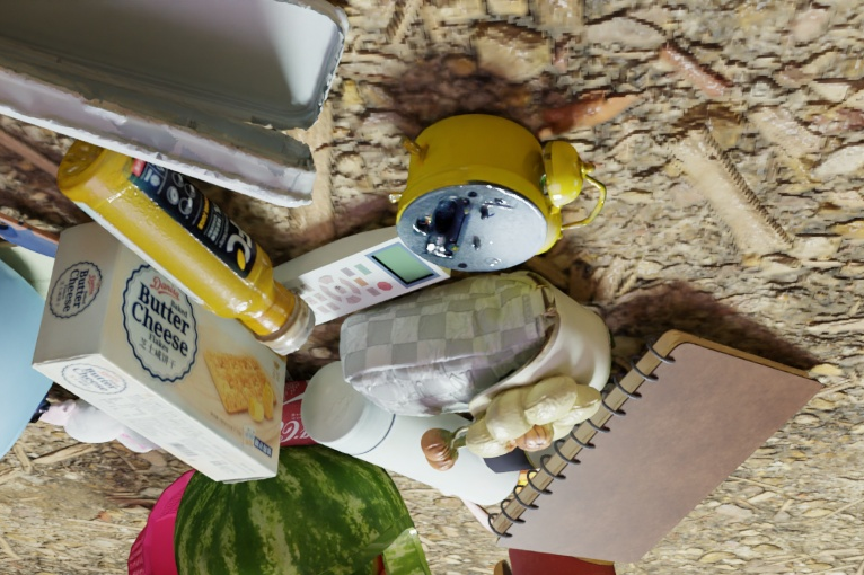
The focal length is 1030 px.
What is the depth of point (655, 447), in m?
0.774
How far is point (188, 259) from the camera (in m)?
0.610
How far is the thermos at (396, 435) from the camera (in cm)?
85.2
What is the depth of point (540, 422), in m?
0.801
